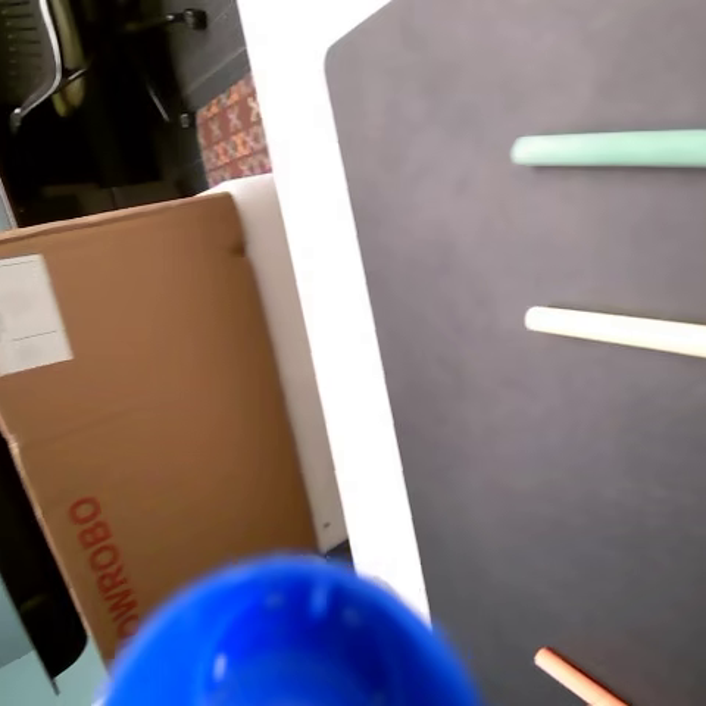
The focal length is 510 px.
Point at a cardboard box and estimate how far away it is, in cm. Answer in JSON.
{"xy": [137, 443], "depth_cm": 41.9}
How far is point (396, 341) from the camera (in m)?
0.29
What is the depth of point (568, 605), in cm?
24.6
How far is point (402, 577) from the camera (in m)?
0.37
